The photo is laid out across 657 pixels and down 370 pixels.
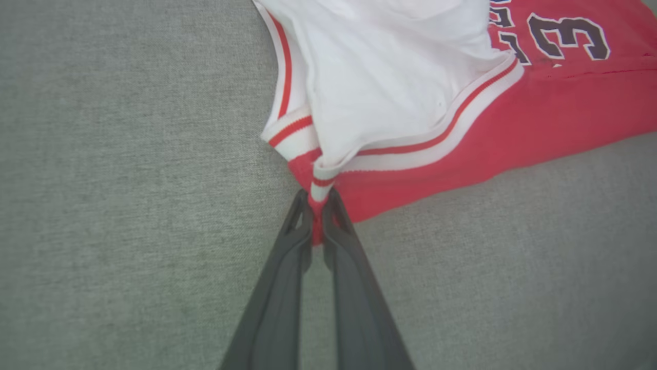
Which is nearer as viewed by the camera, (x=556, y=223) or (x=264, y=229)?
(x=264, y=229)

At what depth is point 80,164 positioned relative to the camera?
0.393 feet

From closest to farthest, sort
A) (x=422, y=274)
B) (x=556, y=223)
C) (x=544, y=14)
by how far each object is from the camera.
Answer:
(x=422, y=274), (x=556, y=223), (x=544, y=14)

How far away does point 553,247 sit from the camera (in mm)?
153

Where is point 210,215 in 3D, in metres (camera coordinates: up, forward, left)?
(-0.019, 0.123, 0.058)

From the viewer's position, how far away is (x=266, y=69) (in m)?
0.150

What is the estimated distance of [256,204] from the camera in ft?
0.420

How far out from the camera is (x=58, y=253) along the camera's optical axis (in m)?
0.109

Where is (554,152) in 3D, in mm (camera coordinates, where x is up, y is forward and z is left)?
(16, 166, -153)

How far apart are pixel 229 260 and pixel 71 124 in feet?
0.359

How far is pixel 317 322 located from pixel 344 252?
7.2cm

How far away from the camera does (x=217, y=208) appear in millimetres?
125

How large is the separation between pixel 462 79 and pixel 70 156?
0.222 m

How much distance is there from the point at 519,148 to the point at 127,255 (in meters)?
0.228

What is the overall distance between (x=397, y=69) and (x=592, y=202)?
0.166 meters

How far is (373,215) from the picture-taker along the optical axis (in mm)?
136

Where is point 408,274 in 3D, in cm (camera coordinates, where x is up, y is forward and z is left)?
(-5.3, 13.4, -4.3)

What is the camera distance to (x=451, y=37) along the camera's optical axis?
0.494ft

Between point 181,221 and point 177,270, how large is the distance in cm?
2.3

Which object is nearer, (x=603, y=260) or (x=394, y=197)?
(x=394, y=197)

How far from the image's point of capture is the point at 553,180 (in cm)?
16.3

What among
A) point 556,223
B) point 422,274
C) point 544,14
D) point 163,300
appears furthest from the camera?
point 544,14

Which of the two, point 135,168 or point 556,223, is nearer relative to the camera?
point 135,168
